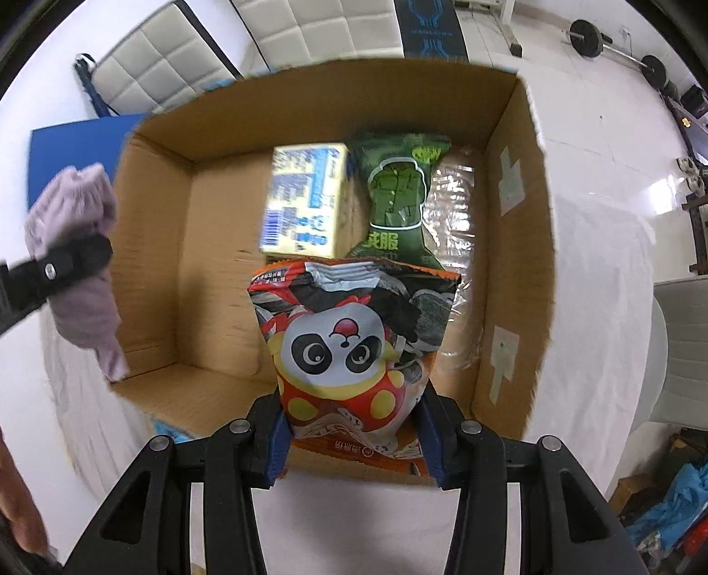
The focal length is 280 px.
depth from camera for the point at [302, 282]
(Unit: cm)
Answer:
Approx. 8.4 centimetres.
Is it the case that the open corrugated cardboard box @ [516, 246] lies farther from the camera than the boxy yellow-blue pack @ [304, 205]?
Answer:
No.
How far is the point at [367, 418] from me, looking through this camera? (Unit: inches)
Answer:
Approx. 3.3 inches.
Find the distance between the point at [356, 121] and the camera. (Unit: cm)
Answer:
Approx. 18.9 centimetres.
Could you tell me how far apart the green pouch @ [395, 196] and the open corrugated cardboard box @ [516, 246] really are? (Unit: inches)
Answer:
Approx. 3.3 inches.
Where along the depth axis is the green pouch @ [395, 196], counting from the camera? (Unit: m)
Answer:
Approx. 0.179 metres.
